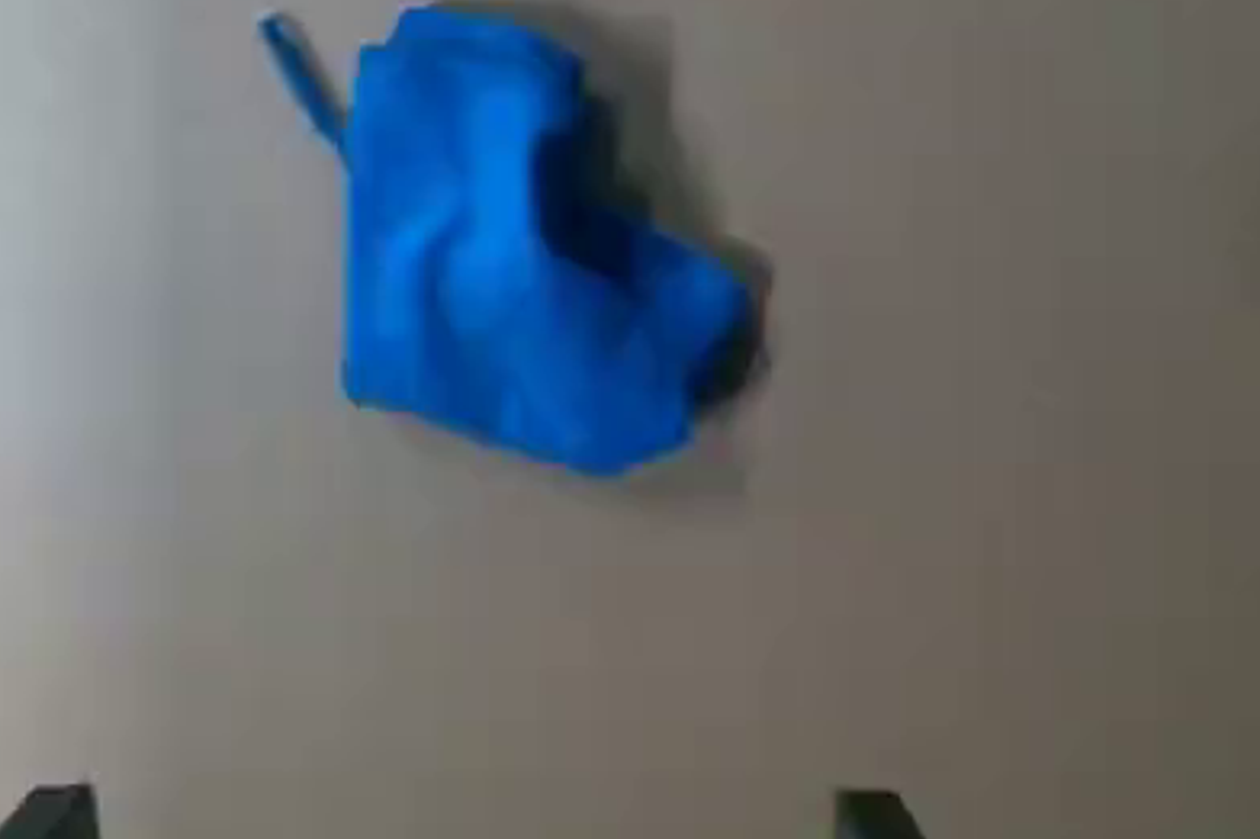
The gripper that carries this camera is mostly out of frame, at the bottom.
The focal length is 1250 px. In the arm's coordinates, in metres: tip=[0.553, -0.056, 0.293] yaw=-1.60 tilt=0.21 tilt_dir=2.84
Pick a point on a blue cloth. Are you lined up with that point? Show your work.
Blue cloth: pixel (512, 278)
Where the gripper would land: (562, 297)
Error right in the image ≈ -0.015 m
Error up in the image ≈ 0.007 m
Image right, in the arm's axes = (cos(yaw), sin(yaw)) = (cos(-1.60), sin(-1.60)) = (-0.029, -1.000)
Image up, in the arm's axes = (-sin(yaw), cos(yaw)) = (1.000, -0.029)
Move = error right * image right + error up * image up = -0.015 * (-0.029, -1.000) + 0.007 * (1.000, -0.029) = (0.007, 0.015) m
New position = tip + move = (0.553, -0.056) + (0.007, 0.015) = (0.560, -0.041) m
Distance to move = sqrt(0.007^2 + 0.015^2) = 0.017 m
Lined up (within 0.02 m)? 0.017 < 0.02, so yes
